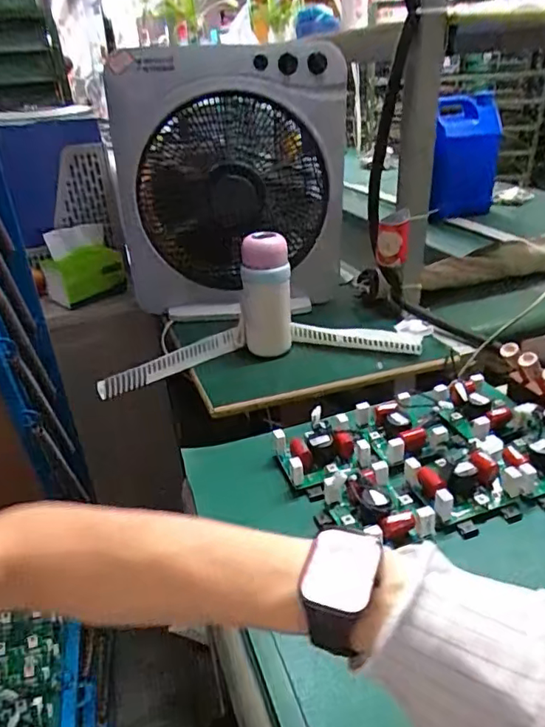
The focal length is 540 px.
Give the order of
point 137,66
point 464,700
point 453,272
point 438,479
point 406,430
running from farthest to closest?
1. point 453,272
2. point 137,66
3. point 406,430
4. point 438,479
5. point 464,700

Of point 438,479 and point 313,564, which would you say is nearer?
point 313,564

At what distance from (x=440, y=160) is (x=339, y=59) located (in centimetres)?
72.0

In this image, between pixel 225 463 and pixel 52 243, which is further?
pixel 52 243

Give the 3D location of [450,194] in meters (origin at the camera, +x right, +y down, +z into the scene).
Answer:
(0.488, -0.463, 1.489)

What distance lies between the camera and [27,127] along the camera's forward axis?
1.160 m

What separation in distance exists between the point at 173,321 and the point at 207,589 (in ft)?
2.412

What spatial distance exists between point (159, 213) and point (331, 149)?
0.421 m

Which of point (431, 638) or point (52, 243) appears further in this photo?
point (52, 243)

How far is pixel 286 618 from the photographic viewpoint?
0.292 meters

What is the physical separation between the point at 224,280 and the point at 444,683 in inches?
32.93

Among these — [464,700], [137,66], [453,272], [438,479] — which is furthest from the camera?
[453,272]

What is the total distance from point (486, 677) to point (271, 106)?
0.876 meters

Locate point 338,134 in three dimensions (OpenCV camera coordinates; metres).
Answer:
(0.099, -0.342, 0.808)

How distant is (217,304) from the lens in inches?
39.69

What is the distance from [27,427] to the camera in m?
0.882

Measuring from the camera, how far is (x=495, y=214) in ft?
5.225

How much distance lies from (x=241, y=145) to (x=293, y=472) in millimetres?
619

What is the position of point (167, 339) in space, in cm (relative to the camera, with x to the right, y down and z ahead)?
(-19.6, -4.5, 100.9)

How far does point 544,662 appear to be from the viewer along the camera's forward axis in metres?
0.263

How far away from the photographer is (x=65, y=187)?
3.861 feet

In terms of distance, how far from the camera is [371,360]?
826 millimetres

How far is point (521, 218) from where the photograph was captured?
5.238ft
